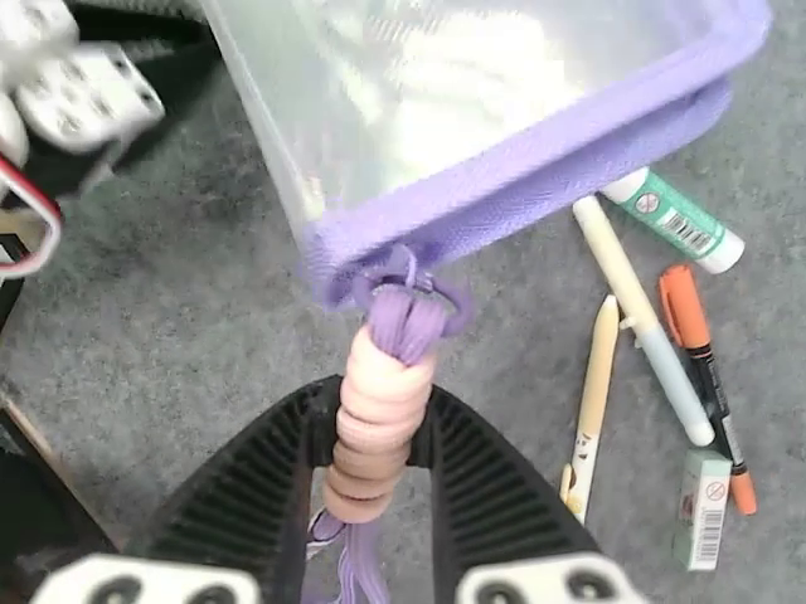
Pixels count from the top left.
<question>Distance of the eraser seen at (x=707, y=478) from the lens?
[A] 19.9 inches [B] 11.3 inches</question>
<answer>B</answer>
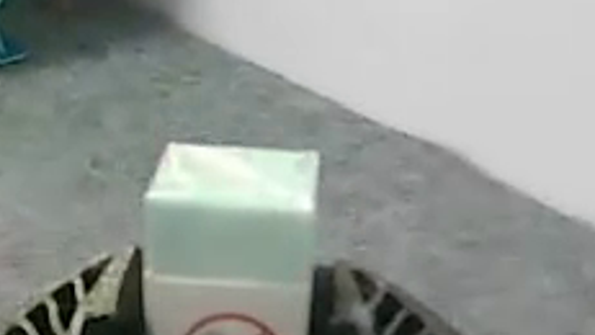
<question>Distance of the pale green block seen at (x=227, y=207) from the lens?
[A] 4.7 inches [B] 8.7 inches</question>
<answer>A</answer>
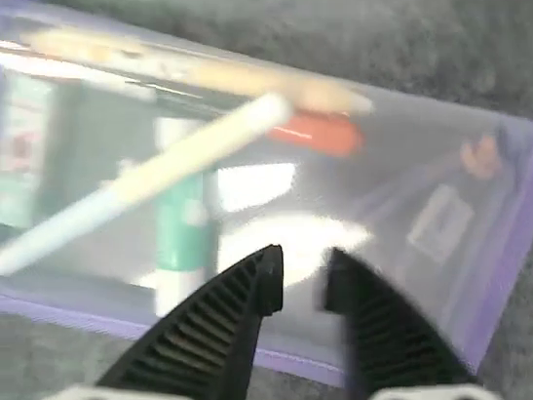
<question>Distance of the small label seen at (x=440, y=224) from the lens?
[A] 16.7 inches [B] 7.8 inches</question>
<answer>B</answer>
